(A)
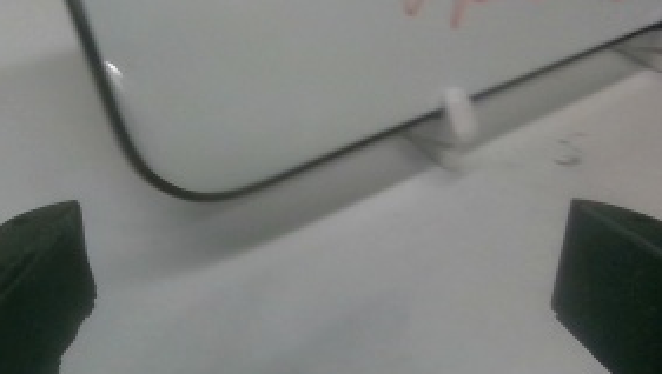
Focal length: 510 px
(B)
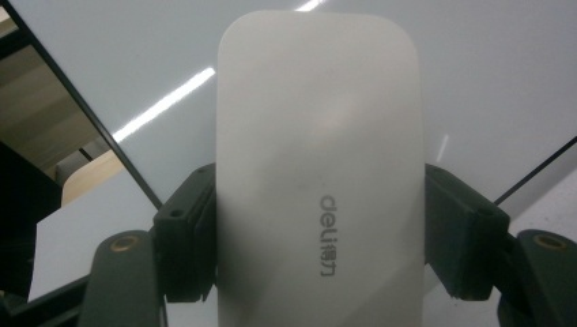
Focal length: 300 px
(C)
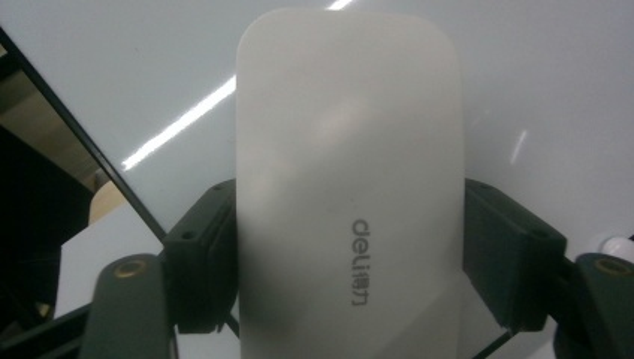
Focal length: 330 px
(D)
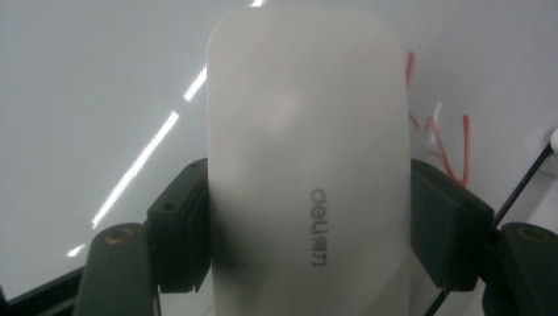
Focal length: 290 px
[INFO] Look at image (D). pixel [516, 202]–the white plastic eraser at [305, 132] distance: 0.134 m
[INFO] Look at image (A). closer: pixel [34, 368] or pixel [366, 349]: Pixel [34, 368]
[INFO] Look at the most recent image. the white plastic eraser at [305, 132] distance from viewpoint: 0.079 m
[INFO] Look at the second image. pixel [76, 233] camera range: 0.295 m
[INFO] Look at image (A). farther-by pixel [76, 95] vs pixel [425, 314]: 0.046 m
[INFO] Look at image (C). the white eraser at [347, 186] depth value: 0.077 m
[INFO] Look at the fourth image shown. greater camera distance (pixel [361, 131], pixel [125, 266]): Pixel [361, 131]
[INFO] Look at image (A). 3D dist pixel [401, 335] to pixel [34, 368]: 0.127 m
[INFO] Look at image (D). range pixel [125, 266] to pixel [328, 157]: 0.054 m
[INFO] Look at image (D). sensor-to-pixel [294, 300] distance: 0.079 m
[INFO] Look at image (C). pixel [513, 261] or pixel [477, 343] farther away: Pixel [477, 343]
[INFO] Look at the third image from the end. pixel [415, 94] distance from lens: 0.083 m
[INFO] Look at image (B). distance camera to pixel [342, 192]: 0.080 m
